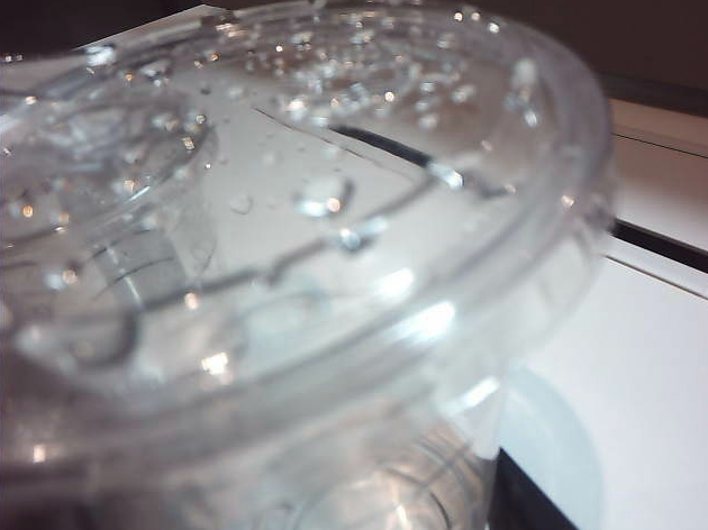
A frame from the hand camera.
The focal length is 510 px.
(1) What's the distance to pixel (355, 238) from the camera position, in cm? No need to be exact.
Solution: roughly 40 centimetres
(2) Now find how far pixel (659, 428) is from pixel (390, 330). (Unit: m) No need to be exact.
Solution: roughly 0.17 metres
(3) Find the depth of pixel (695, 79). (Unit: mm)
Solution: roughly 299 millimetres
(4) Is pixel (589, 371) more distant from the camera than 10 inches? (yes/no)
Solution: no
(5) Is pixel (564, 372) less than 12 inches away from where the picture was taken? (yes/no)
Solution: yes
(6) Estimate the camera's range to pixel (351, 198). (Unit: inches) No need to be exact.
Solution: roughly 17 inches
